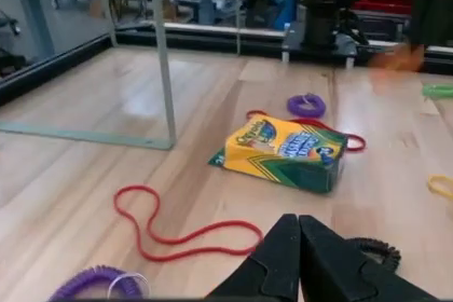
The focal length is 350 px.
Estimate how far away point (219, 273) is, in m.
0.23
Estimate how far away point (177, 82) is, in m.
0.49
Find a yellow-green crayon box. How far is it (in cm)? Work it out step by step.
Position in the image: (287, 152)
Edge pixels: (228, 138), (339, 165)
Apparent size = √((339 - 228)² + (165 - 138)²) = 114 px
Actual size ≈ 10.2 cm
Distance = focal length × actual size / apparent size = 350 × 10.2 / 114 = 31.3 cm
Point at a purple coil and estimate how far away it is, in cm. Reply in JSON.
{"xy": [103, 273], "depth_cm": 21.8}
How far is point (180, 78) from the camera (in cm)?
50.8
